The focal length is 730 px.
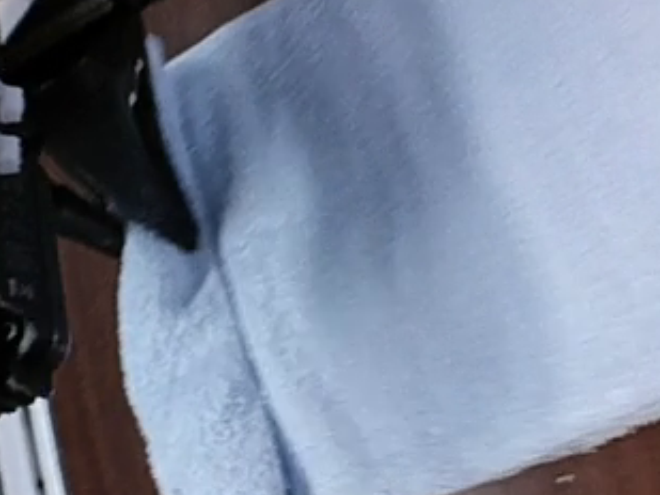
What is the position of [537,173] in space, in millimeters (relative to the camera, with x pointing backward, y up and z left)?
(-195, 21, -57)

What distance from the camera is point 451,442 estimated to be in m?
0.192

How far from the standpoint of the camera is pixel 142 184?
0.637 ft

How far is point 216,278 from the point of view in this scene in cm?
22.7

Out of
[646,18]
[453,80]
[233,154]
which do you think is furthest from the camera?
[233,154]

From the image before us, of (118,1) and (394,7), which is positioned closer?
(118,1)

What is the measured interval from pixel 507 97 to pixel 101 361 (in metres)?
0.182

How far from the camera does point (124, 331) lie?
22.7 cm

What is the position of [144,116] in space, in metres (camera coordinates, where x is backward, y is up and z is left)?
(-0.212, 0.040, 0.056)

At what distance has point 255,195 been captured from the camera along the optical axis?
23.0cm

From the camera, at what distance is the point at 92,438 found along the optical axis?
273 mm

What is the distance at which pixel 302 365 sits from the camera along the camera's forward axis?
0.211m

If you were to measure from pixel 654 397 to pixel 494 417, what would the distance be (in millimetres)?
43

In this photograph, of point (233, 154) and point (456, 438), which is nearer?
point (456, 438)

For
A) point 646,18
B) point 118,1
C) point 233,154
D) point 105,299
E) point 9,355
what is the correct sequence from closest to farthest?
1. point 9,355
2. point 118,1
3. point 646,18
4. point 233,154
5. point 105,299

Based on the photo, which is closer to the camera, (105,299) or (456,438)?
(456,438)

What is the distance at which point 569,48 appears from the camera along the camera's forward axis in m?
0.196

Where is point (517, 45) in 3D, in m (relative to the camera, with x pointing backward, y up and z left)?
(-0.203, 0.060, -0.055)

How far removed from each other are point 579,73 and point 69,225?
0.154 metres

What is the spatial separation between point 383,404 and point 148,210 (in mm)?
86

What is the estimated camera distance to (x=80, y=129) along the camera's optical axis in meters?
0.169

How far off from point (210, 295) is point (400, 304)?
2.41 inches

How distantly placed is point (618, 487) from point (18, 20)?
0.660ft
